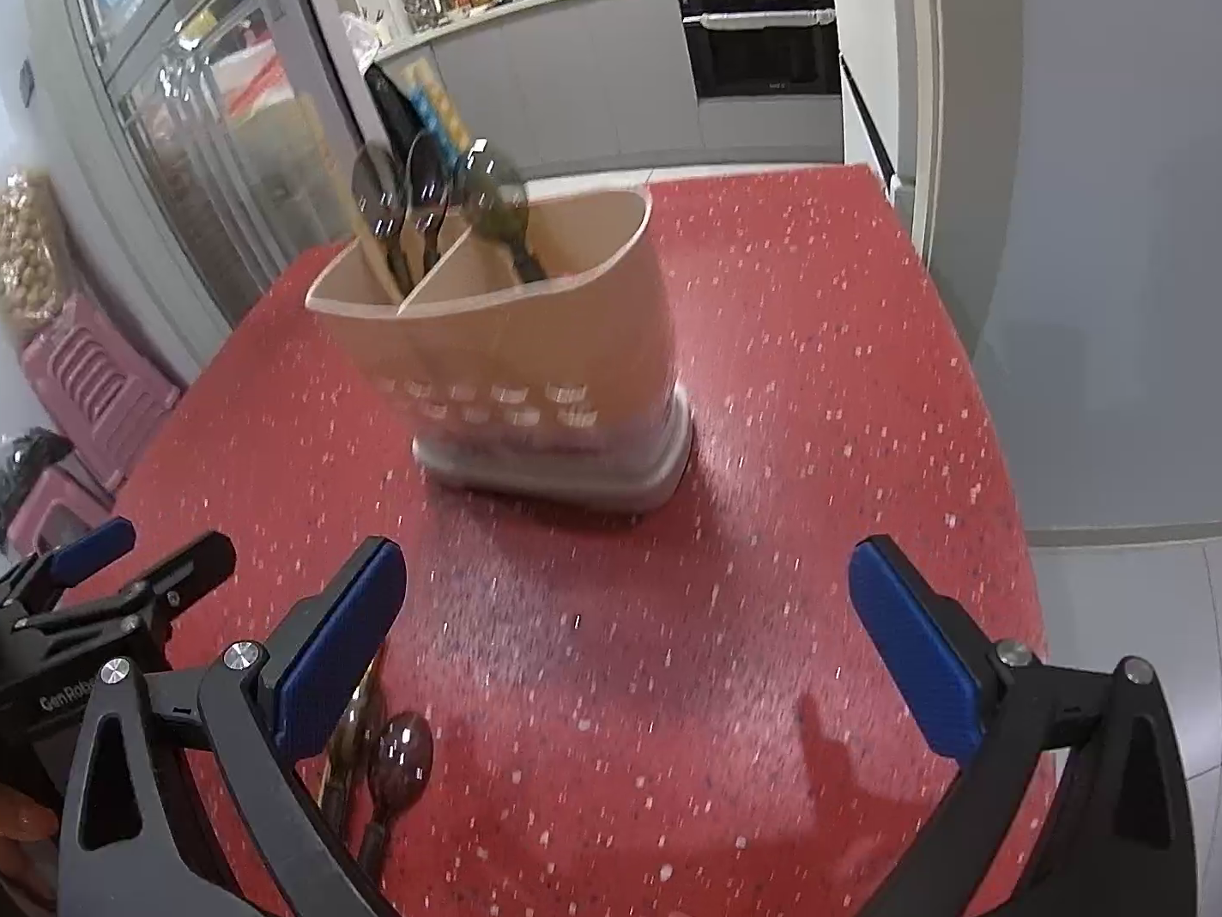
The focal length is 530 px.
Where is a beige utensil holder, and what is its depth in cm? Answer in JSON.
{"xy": [541, 388], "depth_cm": 19.9}
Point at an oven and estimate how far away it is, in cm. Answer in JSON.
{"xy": [760, 35], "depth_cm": 145.4}
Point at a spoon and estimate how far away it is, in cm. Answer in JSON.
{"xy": [493, 191], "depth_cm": 22.0}
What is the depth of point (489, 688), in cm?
20.1
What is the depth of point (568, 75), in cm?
175.1
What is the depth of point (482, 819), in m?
0.156
